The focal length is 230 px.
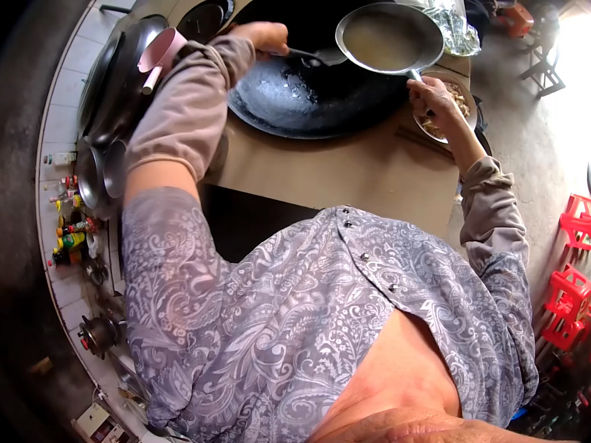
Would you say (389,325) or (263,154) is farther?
(263,154)

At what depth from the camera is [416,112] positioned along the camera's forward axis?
35.3 cm

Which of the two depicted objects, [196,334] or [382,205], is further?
[382,205]

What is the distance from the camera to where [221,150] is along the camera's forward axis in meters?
0.51

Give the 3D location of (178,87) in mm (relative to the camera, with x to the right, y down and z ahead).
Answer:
(-134, -147, 196)

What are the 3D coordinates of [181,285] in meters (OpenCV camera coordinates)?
(-0.083, 0.046, 0.147)

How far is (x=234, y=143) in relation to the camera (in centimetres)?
56.1

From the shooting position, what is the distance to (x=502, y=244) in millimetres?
220

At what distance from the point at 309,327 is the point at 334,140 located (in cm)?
43.4

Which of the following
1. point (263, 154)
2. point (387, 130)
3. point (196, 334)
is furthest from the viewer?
point (263, 154)

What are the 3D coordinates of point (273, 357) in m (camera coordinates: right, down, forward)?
(-0.016, 0.091, 0.133)

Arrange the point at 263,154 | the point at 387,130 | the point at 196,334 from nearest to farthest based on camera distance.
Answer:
the point at 196,334, the point at 387,130, the point at 263,154

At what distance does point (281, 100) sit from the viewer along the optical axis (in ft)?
1.93

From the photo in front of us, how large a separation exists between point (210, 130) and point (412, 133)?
0.44 meters

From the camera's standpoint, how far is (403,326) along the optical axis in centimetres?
16.4

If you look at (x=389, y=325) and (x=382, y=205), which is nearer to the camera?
(x=389, y=325)

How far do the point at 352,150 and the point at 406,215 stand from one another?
198mm

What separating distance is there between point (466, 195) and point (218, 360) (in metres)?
0.39

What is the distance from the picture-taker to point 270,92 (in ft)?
1.94

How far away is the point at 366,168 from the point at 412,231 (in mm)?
248

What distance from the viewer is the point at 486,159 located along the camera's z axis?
0.24m

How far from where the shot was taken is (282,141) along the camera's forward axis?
0.53 m

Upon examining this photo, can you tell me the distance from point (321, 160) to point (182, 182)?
0.36 m
